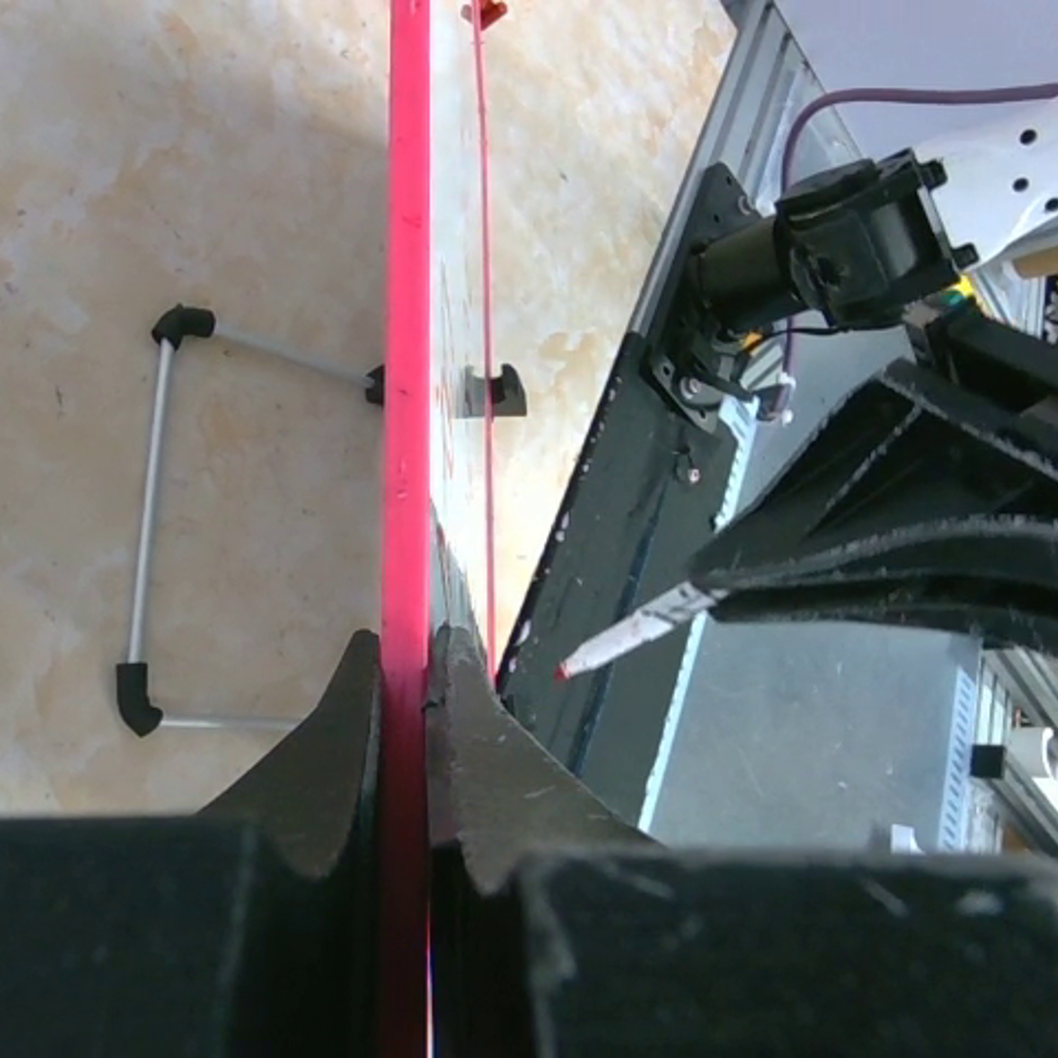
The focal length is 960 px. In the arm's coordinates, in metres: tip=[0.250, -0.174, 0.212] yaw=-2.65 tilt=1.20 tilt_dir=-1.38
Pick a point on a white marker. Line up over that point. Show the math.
White marker: at (684, 605)
Spot straight below the gripper: (23, 700)
Offset right in the image: about 0.152 m
Offset up in the image: about 0.029 m
Image right, in the arm's axes = (cos(yaw), sin(yaw)) = (cos(-2.65), sin(-2.65)) = (-0.882, -0.472)
Image up, in the arm's axes = (-sin(yaw), cos(yaw)) = (0.472, -0.882)
Move = offset right * image right + offset up * image up = 0.152 * (-0.882, -0.472) + 0.029 * (0.472, -0.882) = (-0.120, -0.097) m
Target = tip + move = (0.250, -0.174) + (-0.120, -0.097) = (0.130, -0.271) m
Distance to move = sqrt((-0.120)^2 + (-0.097)^2) = 0.154 m
Lined up to begin with (within 0.02 m)? 0.154 >= 0.02, so no
